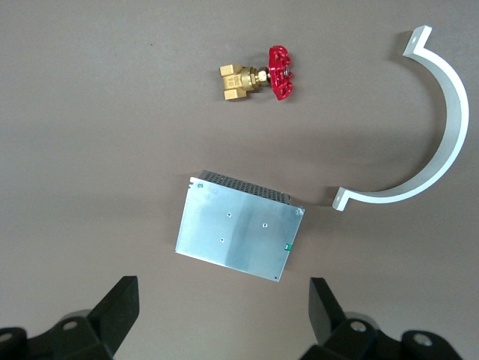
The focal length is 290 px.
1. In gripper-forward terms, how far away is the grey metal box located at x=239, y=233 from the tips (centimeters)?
16.7
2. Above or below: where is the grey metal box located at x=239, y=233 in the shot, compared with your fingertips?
above
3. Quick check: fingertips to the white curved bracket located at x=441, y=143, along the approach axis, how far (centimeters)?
16.0
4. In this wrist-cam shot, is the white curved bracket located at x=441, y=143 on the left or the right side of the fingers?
right
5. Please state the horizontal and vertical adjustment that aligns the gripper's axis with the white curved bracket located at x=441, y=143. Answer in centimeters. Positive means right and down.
22.9, -9.2
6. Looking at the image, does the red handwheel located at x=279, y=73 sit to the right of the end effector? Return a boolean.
true
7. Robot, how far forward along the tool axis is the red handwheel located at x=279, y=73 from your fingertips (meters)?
0.123
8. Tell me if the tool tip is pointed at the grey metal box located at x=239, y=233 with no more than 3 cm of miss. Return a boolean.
true
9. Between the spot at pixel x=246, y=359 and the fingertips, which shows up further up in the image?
the fingertips
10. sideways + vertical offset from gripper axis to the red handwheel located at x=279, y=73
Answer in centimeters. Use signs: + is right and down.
4.6, -15.6
